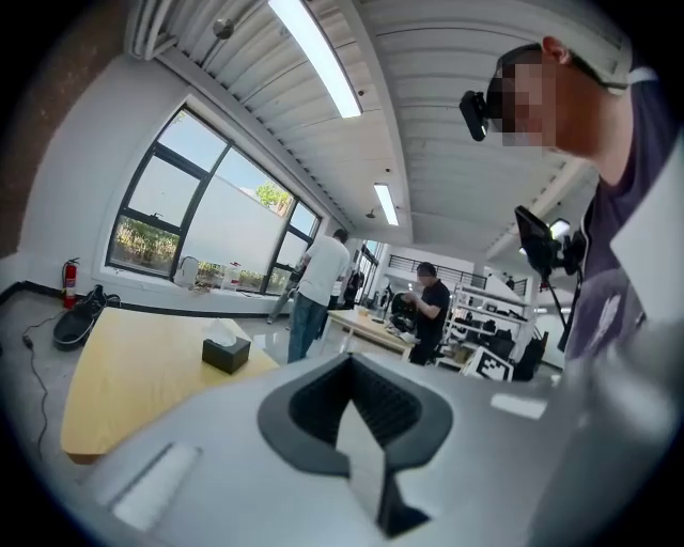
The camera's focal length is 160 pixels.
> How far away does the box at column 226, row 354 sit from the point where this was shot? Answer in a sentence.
The z-distance from the camera to the box at column 226, row 354 is 0.376 m.
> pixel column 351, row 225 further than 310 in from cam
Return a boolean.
false
